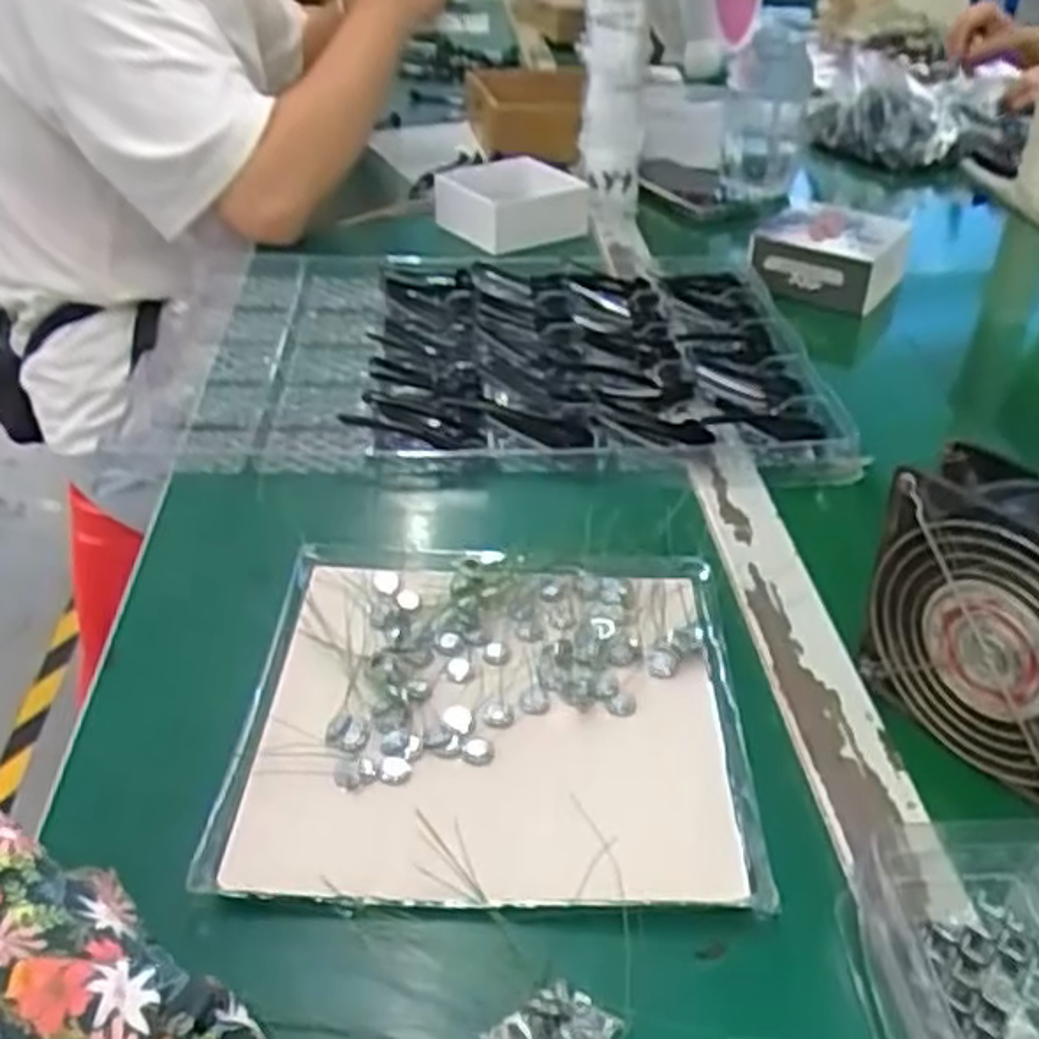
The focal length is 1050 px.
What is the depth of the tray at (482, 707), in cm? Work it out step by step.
Edge pixels: (189, 872), (775, 883)
Actual span ~ 24.8 cm
Apparent span = sqrt((775 - 189)**2 + (883 - 872)**2) = 586 px
Depth = focal length * actual span / apparent span = 1050 * 24.8 / 586 = 44.4 cm
